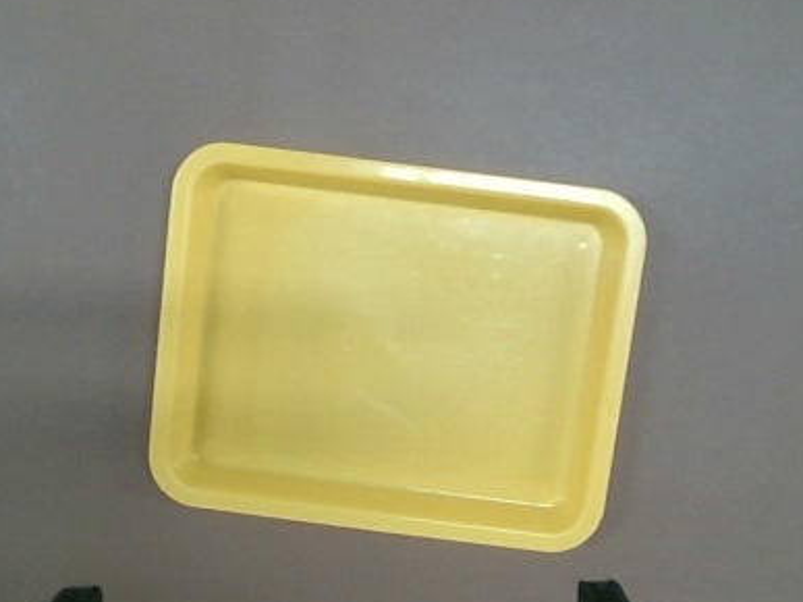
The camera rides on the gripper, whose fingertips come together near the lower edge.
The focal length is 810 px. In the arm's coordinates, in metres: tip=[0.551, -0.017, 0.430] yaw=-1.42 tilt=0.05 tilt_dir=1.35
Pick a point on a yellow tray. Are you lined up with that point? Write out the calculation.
Yellow tray: at (397, 341)
Spot straight below the gripper: (401, 327)
Offset right in the picture ≈ -0.004 m
Offset up in the picture ≈ -0.011 m
Picture right, in the arm's axes = (cos(yaw), sin(yaw)) = (cos(-1.42), sin(-1.42)) = (0.150, -0.989)
Picture up, in the arm's axes = (-sin(yaw), cos(yaw)) = (0.989, 0.150)
Move = offset right · picture right + offset up · picture up = -0.004 · (0.150, -0.989) + (-0.011) · (0.989, 0.150) = (-0.011, 0.002) m
Goal = tip + move = (0.551, -0.017) + (-0.011, 0.002) = (0.540, -0.015) m
Distance to move = √((-0.011)² + 0.002²) = 0.011 m
Lined up (within 0.02 m)? 0.011 < 0.02, so yes
